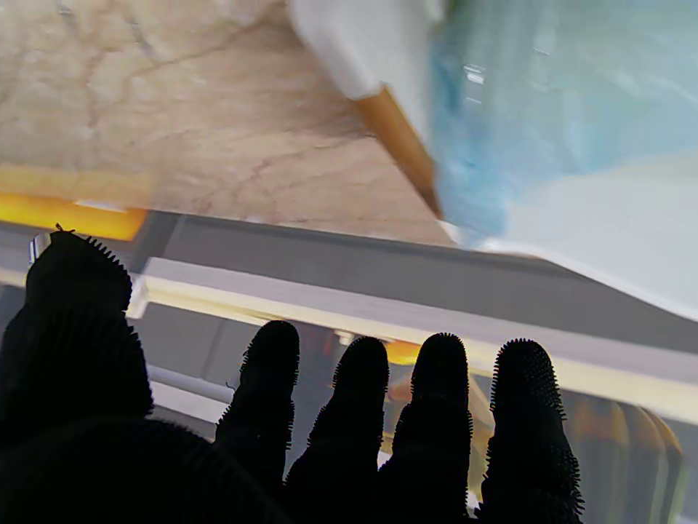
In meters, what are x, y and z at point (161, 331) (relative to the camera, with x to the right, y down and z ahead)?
(-0.267, 0.099, 0.543)

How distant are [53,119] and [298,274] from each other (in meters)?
0.34

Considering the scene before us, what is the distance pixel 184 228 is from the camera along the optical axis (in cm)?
61.5

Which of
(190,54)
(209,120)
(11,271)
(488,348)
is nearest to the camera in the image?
(190,54)

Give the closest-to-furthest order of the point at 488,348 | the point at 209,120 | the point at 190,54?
the point at 190,54 < the point at 209,120 < the point at 488,348

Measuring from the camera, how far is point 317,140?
0.36 metres

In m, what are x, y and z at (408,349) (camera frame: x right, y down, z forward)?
(0.070, 0.105, 0.480)

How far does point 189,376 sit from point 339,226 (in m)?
0.28

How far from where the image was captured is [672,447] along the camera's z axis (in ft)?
1.35

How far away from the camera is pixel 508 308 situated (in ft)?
1.60

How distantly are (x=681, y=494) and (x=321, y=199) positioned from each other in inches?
18.62

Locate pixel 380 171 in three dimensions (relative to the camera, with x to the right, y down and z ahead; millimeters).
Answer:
(29, -86, 389)

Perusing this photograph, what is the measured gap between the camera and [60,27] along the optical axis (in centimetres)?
28.7

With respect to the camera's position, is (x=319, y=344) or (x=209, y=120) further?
(x=319, y=344)

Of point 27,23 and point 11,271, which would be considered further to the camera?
point 11,271

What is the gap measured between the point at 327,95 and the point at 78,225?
22.74 inches

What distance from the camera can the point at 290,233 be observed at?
579mm

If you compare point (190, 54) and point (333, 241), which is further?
point (333, 241)

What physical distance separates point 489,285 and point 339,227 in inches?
8.09

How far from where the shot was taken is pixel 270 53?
0.27 metres

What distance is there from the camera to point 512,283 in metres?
0.50

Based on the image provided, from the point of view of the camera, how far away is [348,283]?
53.2 cm

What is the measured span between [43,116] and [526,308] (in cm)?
59.7
